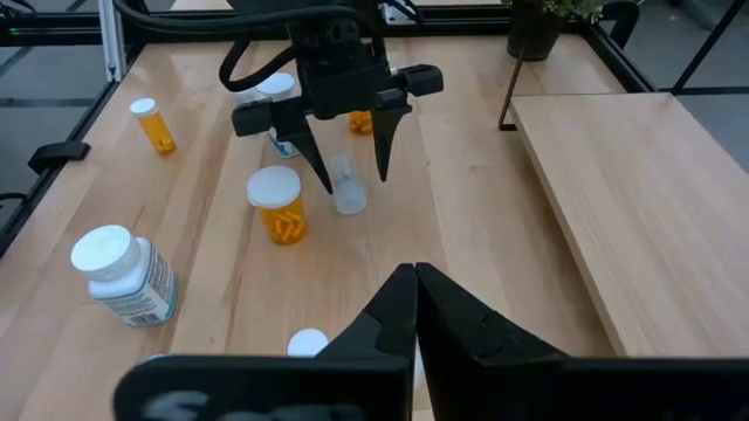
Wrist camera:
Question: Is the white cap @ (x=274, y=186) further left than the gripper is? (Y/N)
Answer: Y

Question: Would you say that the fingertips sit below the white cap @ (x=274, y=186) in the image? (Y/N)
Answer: Y

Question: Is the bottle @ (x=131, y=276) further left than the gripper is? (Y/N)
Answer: Y

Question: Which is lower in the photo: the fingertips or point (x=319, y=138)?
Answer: the fingertips

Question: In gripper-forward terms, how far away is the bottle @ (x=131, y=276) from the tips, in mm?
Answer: 143 mm

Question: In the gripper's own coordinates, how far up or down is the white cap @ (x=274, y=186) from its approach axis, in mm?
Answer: 38 mm down

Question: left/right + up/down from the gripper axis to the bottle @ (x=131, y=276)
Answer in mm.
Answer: 189 mm left, 85 mm down

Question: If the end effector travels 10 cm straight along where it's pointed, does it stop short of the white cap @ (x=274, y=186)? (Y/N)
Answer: Y

